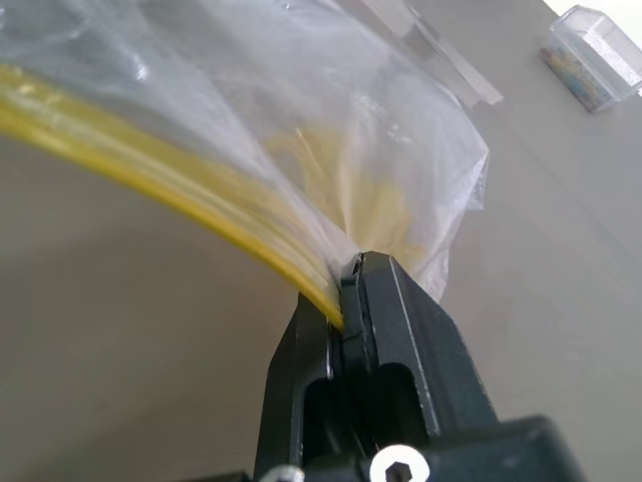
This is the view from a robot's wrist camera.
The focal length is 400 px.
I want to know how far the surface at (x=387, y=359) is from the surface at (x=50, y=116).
3 inches
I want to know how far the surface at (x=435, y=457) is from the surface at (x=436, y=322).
1 inch
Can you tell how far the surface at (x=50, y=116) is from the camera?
3 inches
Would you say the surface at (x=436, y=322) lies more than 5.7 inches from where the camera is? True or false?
false
